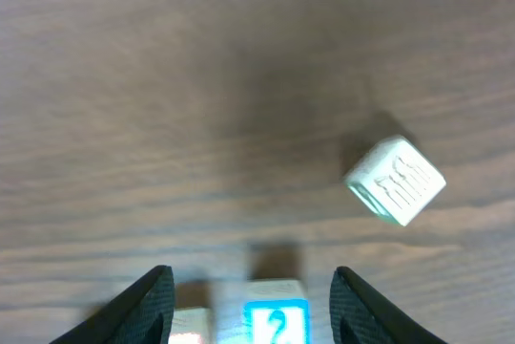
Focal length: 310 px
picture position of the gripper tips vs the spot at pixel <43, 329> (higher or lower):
higher
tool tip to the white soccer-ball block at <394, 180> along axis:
0.061 meters
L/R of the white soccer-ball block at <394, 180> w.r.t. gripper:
right
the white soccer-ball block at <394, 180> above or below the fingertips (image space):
above
